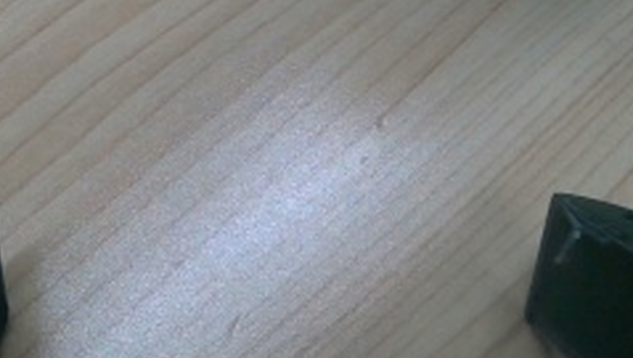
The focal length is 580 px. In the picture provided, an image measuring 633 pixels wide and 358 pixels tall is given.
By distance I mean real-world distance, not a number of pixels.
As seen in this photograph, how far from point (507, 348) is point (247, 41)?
78 mm

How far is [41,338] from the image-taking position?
8.9cm

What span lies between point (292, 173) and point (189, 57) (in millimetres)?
34

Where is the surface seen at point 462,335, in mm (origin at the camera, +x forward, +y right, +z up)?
(102, 25, -27)

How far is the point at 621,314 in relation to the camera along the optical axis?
0.08 meters

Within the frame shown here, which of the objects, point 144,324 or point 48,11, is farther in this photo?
point 48,11

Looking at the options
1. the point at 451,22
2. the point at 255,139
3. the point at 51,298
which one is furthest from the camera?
the point at 451,22

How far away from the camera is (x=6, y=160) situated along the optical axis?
0.338 feet

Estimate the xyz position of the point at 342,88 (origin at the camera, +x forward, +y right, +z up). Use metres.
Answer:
(0.122, 0.005, 0.018)

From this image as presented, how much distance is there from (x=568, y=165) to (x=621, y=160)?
0.036 ft

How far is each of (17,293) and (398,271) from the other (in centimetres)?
6.7

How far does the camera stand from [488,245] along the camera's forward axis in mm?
111

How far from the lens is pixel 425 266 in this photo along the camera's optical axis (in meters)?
0.11

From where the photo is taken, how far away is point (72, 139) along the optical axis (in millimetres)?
107

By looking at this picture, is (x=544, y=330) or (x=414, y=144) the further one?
(x=414, y=144)

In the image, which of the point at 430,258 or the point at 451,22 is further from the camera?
the point at 451,22

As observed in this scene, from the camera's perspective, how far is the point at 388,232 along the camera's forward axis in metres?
0.11

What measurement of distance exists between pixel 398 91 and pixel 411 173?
19mm

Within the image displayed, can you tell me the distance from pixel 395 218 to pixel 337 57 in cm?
3.8

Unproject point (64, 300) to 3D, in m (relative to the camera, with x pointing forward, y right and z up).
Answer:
(0.093, -0.043, -0.021)

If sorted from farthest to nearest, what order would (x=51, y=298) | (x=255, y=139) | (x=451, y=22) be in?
(x=451, y=22) → (x=255, y=139) → (x=51, y=298)

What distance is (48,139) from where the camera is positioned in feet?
0.35

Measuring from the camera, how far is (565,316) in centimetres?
8.7
